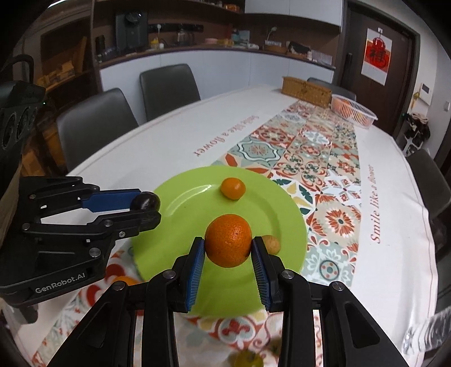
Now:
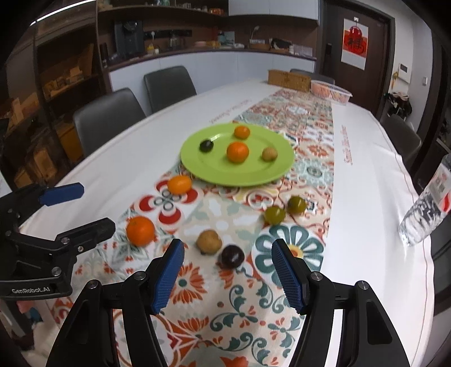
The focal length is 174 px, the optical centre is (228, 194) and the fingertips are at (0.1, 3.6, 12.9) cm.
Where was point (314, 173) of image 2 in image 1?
[329, 272]
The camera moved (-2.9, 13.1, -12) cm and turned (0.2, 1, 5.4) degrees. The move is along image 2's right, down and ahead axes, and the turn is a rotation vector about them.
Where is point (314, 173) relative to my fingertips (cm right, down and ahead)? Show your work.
In image 1: (329, 272)
Lens distortion: too large to triangulate
Depth ≈ 30.6 cm
Right of the camera ≈ 16.7 cm
Down from the camera ≈ -4.0 cm
From the fingertips = (right, down, depth) - fingertips = (16.7, -4.0, 30.6) - (0.1, 3.6, 12.9) = (16.6, -7.6, 17.7) cm
Between the fingers? no
